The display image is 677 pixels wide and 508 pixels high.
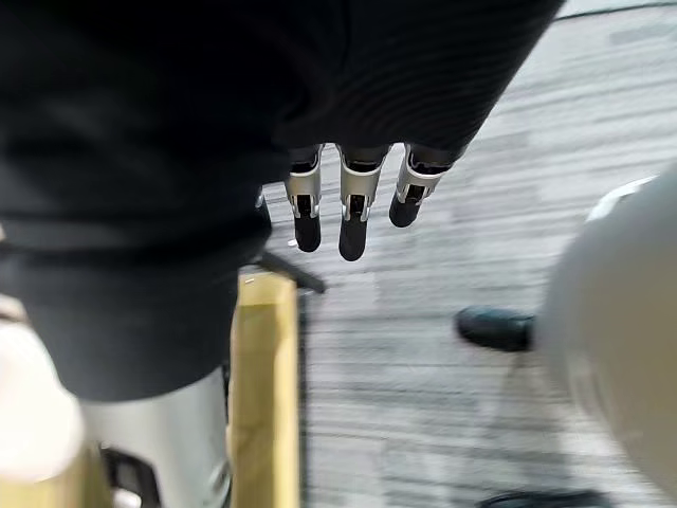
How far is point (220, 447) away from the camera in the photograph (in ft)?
0.235

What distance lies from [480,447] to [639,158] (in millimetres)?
547

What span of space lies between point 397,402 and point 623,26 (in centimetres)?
81.3

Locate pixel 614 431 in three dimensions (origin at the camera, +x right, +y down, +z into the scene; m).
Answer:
(0.161, 0.093, 0.176)

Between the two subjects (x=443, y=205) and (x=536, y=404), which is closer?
(x=536, y=404)

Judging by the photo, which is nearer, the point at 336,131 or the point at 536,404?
the point at 336,131

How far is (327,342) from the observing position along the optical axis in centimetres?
62.9

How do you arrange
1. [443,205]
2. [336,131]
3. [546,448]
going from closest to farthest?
[336,131], [546,448], [443,205]

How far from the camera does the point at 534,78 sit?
1.984ft

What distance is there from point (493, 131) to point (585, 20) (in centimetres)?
28.1

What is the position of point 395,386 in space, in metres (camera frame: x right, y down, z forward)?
(0.118, 0.217, 0.572)

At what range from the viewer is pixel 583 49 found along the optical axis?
588 mm

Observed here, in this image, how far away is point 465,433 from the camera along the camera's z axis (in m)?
0.523

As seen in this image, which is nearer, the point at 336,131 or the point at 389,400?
the point at 336,131

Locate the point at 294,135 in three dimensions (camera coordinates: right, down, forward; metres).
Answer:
(-0.007, -0.025, 0.062)

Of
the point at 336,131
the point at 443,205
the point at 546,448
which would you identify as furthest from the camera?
the point at 443,205

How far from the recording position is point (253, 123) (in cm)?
4.6

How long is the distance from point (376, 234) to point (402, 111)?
585 mm

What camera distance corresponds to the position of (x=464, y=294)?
1.854 ft

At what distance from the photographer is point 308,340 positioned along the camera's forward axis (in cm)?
64.2

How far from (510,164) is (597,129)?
0.150 m

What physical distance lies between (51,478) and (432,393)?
515mm

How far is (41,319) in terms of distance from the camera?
0.050 metres
